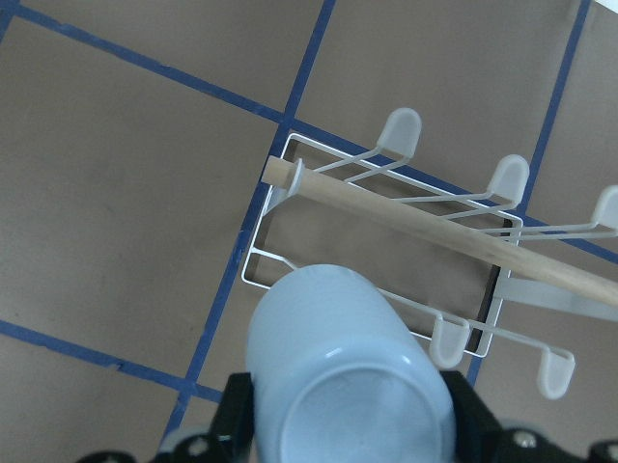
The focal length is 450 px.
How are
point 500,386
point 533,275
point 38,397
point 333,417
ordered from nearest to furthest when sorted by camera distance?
point 333,417 → point 533,275 → point 38,397 → point 500,386

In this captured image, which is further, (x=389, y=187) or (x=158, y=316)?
(x=389, y=187)

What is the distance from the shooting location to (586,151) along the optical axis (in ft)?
1.43

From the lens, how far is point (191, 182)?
14.68 inches

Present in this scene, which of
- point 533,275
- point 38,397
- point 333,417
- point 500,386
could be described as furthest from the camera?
point 500,386

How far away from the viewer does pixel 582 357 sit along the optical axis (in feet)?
1.40

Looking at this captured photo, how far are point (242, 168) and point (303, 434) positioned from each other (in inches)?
11.21

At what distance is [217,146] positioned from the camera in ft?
1.24

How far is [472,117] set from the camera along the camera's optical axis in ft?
1.37

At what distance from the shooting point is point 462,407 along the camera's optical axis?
5.03 inches

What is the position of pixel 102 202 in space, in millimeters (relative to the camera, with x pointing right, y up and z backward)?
(-167, 24, -361)

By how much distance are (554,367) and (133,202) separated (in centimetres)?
31.9

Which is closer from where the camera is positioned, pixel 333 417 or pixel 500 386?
pixel 333 417

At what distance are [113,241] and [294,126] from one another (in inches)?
6.96

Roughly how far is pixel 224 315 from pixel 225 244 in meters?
0.06

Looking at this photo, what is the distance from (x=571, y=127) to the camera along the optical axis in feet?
1.43

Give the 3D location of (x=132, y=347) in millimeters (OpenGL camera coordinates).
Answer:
(-143, -94, -361)

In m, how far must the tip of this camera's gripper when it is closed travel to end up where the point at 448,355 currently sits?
0.10

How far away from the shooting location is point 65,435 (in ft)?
1.15

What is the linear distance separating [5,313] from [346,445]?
332 mm

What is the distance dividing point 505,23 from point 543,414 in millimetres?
371

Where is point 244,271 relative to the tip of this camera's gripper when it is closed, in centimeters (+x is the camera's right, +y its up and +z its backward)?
(-6.6, 2.5, -21.1)

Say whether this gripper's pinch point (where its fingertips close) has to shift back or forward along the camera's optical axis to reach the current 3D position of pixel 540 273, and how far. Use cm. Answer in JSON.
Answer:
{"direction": "forward", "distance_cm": 8.1}

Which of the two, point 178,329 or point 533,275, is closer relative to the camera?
point 533,275

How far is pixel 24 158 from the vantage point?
35.2cm

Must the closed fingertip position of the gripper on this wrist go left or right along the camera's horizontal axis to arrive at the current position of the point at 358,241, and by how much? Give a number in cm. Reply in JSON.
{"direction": "right", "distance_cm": 3.0}

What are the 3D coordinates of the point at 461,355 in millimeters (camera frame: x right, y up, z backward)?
(81, -67, -244)
